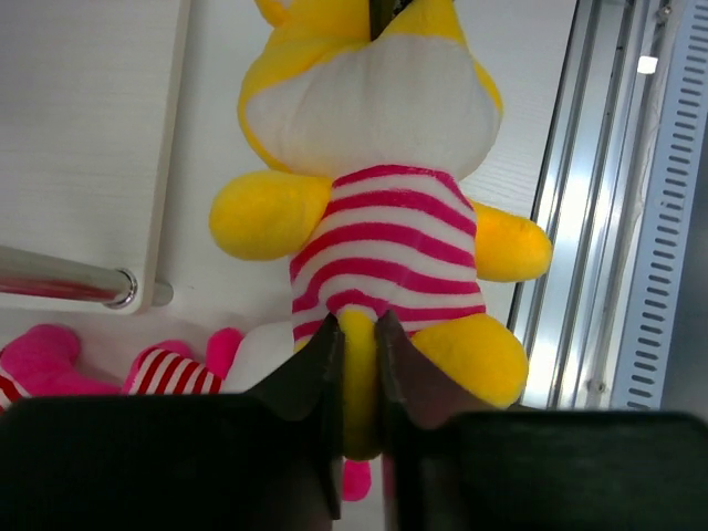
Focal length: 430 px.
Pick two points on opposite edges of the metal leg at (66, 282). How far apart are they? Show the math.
Physical size: about 2.4 cm
Endpoints: (64, 299), (70, 260)
Apparent size = sqrt((70 - 64)^2 + (299 - 260)^2) = 39 px
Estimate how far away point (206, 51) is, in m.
0.41
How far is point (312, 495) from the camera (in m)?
0.07
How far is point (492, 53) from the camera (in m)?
0.40
